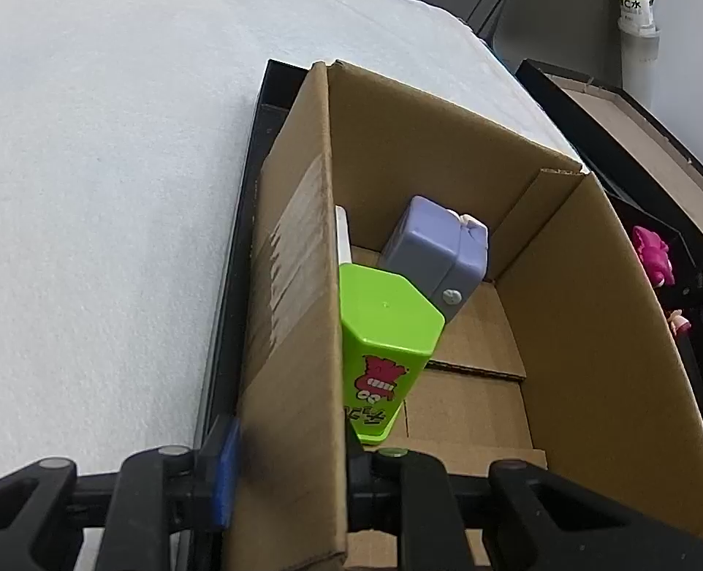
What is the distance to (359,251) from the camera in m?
0.289

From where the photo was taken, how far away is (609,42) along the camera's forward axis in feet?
2.793

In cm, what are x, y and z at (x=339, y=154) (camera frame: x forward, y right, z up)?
(25.1, -0.5, 6.1)

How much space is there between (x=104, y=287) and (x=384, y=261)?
0.128m

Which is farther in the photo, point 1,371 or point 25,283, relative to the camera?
point 25,283

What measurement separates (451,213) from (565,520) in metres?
0.205

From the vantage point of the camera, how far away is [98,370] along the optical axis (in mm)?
196

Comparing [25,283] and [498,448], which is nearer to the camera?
[25,283]

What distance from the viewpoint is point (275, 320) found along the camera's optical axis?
0.166 m

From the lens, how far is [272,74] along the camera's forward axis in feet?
1.134

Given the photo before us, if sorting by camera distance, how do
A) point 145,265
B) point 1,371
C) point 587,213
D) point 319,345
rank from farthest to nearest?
point 587,213 → point 145,265 → point 1,371 → point 319,345

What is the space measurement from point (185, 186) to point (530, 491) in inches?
9.52

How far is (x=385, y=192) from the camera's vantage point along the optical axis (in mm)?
270

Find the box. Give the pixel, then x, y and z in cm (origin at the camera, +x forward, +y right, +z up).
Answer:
[293,323], at (15.0, -1.6, -1.0)

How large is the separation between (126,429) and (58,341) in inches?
1.86

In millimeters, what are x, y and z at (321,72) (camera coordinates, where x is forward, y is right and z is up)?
(202, -10, 83)

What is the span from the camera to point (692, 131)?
85.7 cm

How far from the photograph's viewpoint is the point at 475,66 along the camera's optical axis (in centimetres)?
54.8
